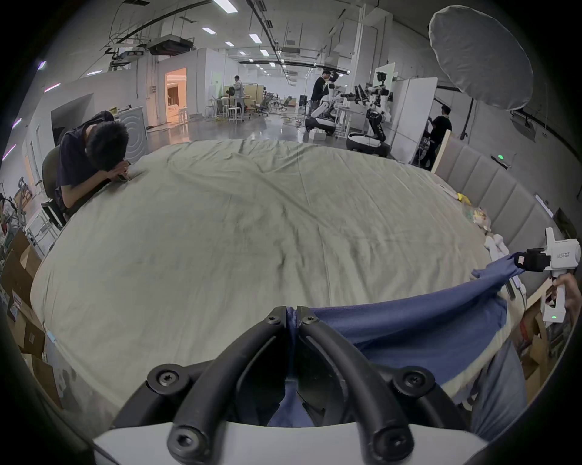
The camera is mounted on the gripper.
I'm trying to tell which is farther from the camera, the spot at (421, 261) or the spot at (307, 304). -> The spot at (421, 261)
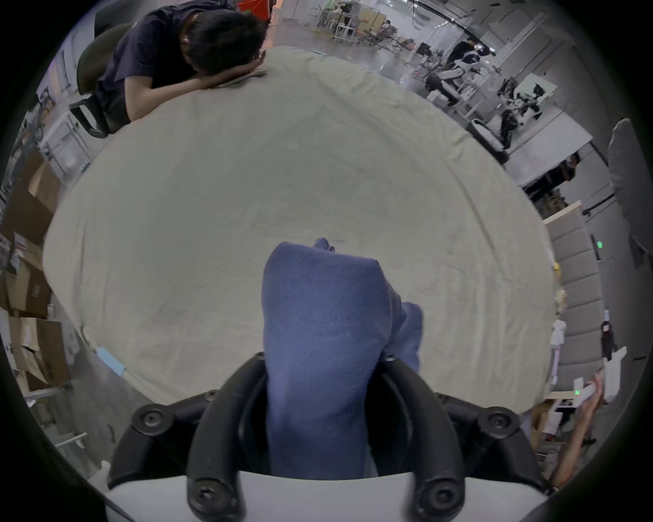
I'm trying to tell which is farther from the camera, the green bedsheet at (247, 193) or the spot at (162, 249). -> The green bedsheet at (247, 193)
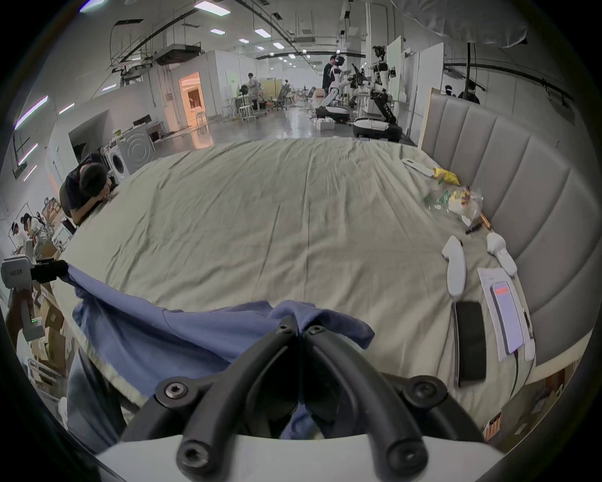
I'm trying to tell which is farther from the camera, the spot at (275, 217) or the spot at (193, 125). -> The spot at (193, 125)
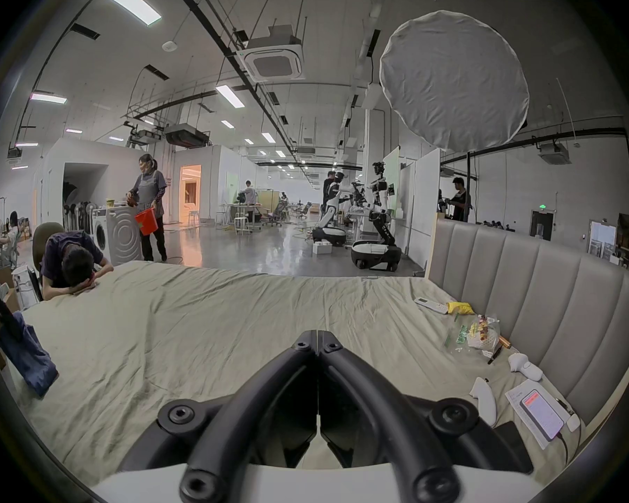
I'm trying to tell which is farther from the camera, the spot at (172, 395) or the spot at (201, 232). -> The spot at (201, 232)
